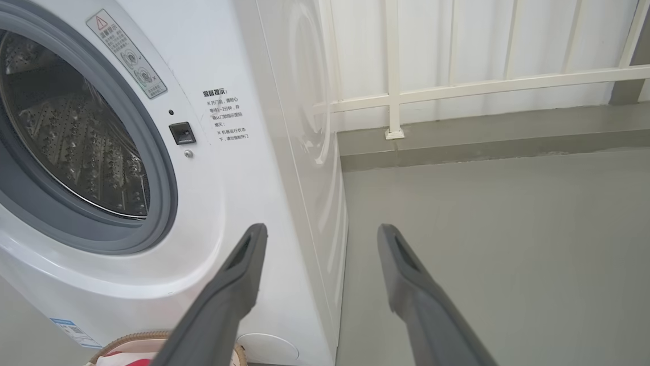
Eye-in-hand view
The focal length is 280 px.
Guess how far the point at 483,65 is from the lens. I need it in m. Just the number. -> 0.994
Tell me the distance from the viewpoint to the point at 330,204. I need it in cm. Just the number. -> 53.2
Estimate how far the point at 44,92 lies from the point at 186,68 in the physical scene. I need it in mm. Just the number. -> 512
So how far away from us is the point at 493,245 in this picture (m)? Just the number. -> 0.689
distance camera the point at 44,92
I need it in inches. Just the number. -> 19.5
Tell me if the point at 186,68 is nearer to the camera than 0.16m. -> No.
